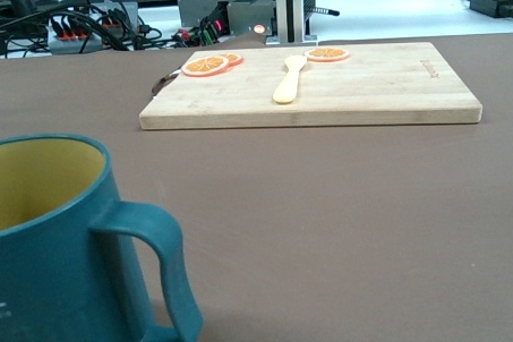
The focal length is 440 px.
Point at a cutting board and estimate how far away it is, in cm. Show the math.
Location: (388, 84)
Opposite edges: (164, 88), (464, 82)
Size in the image = sqrt((464 - 164)^2 + (88 - 82)^2) = 300 px
True size: about 32.5 cm
Distance = focal length * true size / size in the image = 440 * 32.5 / 300 = 47.7 cm
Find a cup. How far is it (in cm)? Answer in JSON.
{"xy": [28, 270], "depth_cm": 14.5}
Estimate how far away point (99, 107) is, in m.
0.506
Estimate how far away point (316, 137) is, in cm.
40.3
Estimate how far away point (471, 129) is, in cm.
40.1
